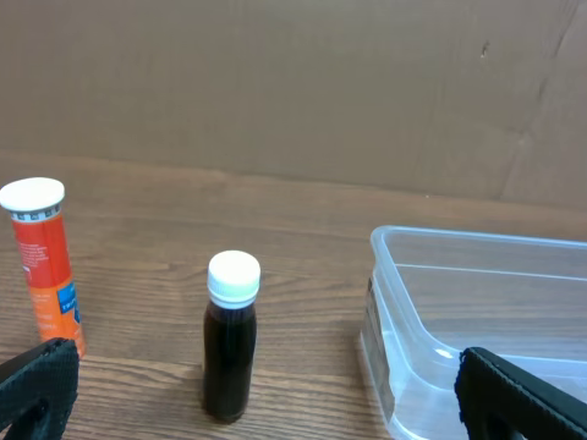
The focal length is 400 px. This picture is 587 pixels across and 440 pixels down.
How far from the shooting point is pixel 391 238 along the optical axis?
309 millimetres

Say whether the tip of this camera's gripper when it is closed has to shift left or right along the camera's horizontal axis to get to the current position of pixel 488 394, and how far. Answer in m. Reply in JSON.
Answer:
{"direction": "right", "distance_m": 0.048}

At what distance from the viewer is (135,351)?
295mm

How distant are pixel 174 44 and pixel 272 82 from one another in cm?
14.2

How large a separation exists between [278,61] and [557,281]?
0.415 m

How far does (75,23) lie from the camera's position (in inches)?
20.14

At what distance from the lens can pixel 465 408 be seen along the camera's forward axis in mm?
95

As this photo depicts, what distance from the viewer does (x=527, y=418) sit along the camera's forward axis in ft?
0.241

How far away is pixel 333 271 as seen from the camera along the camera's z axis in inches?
16.69

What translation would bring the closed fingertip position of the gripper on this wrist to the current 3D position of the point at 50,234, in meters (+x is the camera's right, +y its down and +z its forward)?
(-0.136, -0.026, 0.130)

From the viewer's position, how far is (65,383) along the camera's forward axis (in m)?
0.087

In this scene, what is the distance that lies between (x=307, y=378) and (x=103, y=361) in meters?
0.152

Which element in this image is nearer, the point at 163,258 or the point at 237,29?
the point at 163,258

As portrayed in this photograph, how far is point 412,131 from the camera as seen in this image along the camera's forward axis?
60.1cm

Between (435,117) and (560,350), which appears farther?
(435,117)

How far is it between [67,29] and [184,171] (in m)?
0.244

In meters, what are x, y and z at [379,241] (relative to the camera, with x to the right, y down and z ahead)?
(0.062, 0.015, 0.292)

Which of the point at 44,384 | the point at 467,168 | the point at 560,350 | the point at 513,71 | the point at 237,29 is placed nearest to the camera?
the point at 44,384

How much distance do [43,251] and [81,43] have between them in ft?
1.380

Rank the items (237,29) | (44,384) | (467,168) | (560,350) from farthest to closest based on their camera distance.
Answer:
(467,168)
(237,29)
(560,350)
(44,384)

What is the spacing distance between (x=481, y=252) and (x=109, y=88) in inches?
20.46

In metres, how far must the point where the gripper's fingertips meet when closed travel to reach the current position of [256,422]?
0.196

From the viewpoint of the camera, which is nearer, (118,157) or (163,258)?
(163,258)

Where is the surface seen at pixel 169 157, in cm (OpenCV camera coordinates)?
(-19.3, -9.8, 60.5)

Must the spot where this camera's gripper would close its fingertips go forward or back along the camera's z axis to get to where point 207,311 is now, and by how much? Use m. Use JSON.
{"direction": "forward", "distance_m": 0.127}

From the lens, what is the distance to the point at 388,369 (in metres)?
0.254

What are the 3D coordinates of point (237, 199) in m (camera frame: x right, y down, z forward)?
(-0.076, -0.027, 0.537)
